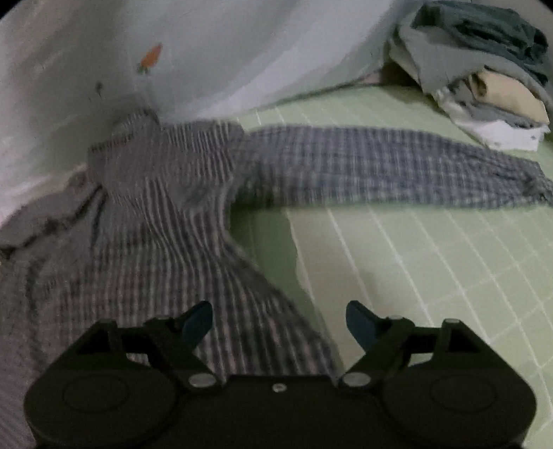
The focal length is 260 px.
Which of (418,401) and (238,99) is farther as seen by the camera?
(238,99)

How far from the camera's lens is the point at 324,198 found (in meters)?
0.241

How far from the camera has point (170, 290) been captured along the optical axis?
18.6cm

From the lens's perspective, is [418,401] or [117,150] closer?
[418,401]

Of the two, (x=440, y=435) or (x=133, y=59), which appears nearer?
(x=440, y=435)

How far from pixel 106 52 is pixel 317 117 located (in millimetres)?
414

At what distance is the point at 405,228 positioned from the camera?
0.214 metres

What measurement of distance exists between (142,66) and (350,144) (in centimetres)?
40.0

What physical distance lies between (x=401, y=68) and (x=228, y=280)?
2.000 feet

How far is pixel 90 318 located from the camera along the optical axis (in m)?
0.171

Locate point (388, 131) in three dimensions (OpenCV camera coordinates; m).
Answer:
(0.154, -0.131, 0.325)

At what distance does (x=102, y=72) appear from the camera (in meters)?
0.360

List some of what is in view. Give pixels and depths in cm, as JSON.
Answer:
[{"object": "blue-and-white checked cotton shirt", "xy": [163, 221], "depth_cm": 25.2}, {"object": "long checked sleeve", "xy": [382, 164], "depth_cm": 27.0}]

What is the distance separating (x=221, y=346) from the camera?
0.484 ft

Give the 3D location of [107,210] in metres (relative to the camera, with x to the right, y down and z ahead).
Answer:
(-0.222, -0.022, 0.295)

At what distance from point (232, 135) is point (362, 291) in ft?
0.889

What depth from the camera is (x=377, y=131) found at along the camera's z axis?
330 millimetres

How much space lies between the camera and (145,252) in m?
0.223
